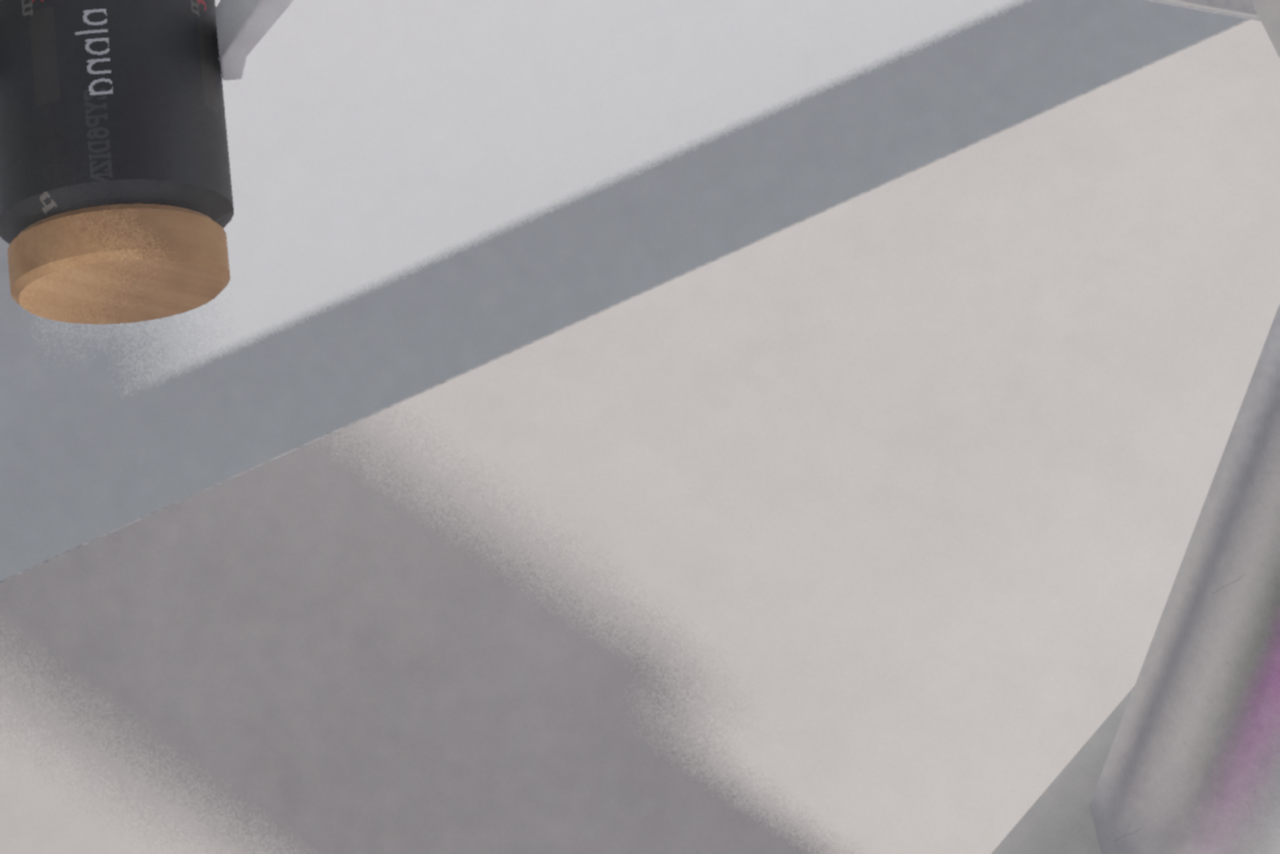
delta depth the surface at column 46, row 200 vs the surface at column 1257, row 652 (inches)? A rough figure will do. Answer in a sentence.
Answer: How much farther the surface at column 46, row 200 is than the surface at column 1257, row 652 from the camera: 9 in.
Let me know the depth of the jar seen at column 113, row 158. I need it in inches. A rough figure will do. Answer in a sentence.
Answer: From the look of it, the jar seen at column 113, row 158 is 40 in from the camera.
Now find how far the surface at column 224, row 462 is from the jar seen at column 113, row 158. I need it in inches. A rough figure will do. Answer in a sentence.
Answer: The vector from the jar seen at column 113, row 158 to the surface at column 224, row 462 has a length of 16 in.
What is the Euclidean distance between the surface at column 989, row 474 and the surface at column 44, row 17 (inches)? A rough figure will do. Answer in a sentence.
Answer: A string stretched from the surface at column 989, row 474 to the surface at column 44, row 17 would measure 15 in.
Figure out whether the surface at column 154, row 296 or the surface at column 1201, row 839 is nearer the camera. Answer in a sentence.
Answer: Looking at the surface at column 1201, row 839 and the surface at column 154, row 296, the camera sits closer to the surface at column 1201, row 839.
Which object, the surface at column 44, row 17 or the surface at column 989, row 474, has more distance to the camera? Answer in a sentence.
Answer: Of the surface at column 44, row 17 and the surface at column 989, row 474, the one sitting further away is the surface at column 989, row 474.
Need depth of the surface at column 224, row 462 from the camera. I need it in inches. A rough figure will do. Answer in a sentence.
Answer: The surface at column 224, row 462 sits 56 in from the camera.
